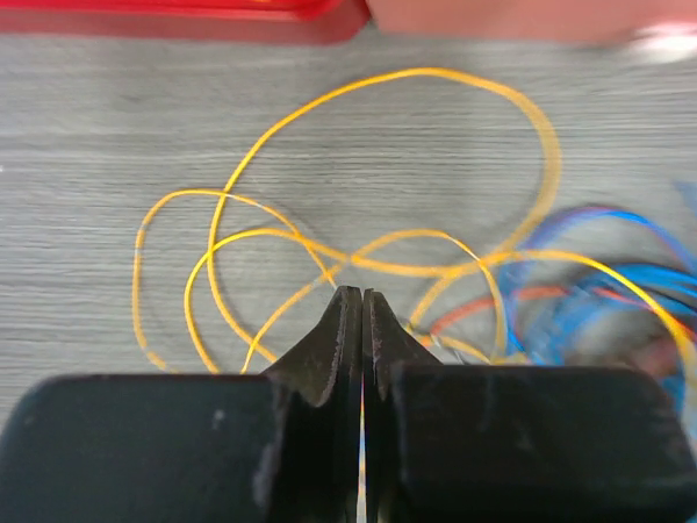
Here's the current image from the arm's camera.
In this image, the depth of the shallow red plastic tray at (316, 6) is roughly 5 inches.
